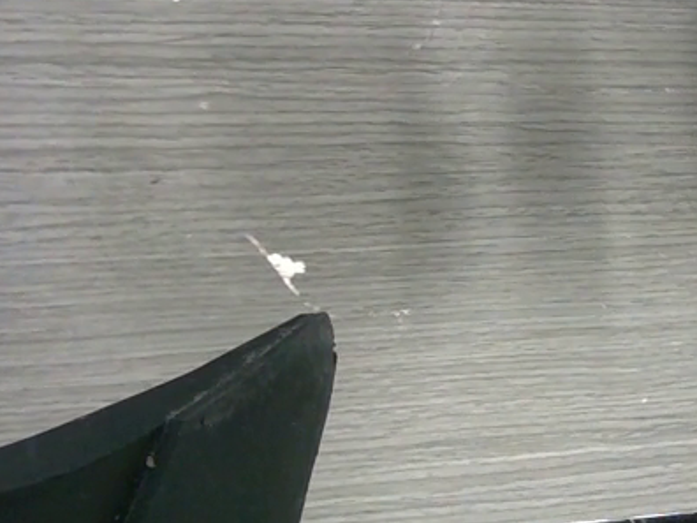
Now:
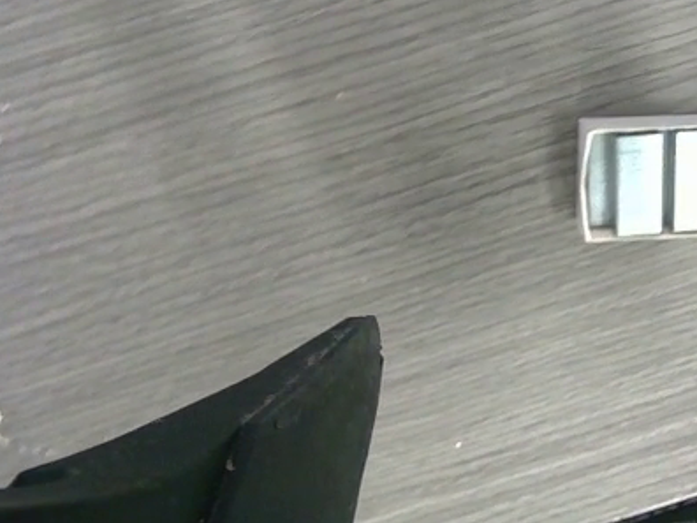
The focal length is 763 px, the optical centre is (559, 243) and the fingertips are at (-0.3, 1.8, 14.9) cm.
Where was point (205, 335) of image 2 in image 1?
[497, 246]
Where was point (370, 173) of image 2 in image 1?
[665, 153]
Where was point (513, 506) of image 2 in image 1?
[664, 470]
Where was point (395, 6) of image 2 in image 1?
out of view
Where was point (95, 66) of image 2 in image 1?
[512, 13]
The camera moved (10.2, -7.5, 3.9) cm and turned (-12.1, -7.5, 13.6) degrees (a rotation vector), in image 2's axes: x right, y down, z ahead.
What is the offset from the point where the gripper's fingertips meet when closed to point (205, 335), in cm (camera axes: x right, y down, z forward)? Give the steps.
Same point in image 1: (497, 246)
Lens distortion: small
With the camera's turn undone = (497, 246) rotated by (12.1, 7.5, -13.6) degrees = (579, 87)
Disparity in x = 579 - 205 = 374 px
Pixels from centre = 579 - 559 = 20 px
Depth = (focal length · move right - pixels from centre · move ahead) / disparity = (763 · 10.2 - 20 · 3.9) / 374 = (7782.6 - 78) / 374 = 7704.6 / 374 = 20.6 cm
Right of the camera = (x - centre x) · depth / focal length = (205 - 559) · 20.6 / 763 = -9.6 cm
Down from the camera = (y - centre y) · depth / focal length = (335 - 243) · 20.6 / 763 = 2.5 cm
From the fingertips = (right, down, depth) - fingertips = (-9.6, 2.5, 20.6) - (-0.3, 1.8, 14.9) = (-9.3, 0.7, 5.7) cm
Between the fingers? no
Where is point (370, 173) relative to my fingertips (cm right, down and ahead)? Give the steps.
Same point in image 1: (665, 153)
Lens distortion: small
With the camera's turn undone = (665, 153) rotated by (12.1, 7.5, -13.6) degrees = (731, -58)
Disparity in x = 731 - 370 = 361 px
Pixels from centre = 731 - 559 = 172 px
Depth = (focal length · move right - pixels from centre · move ahead) / disparity = (763 · 10.2 - 172 · 3.9) / 361 = (7782.6 - 670.8) / 361 = 7111.8 / 361 = 19.7 cm
Right of the camera = (x - centre x) · depth / focal length = (370 - 559) · 19.7 / 763 = -4.9 cm
Down from the camera = (y - centre y) · depth / focal length = (173 - 243) · 19.7 / 763 = -1.8 cm
From the fingertips = (right, down, depth) - fingertips = (-4.9, -1.8, 19.7) - (-0.3, 1.8, 14.9) = (-4.6, -3.6, 4.8) cm
Between the fingers? no
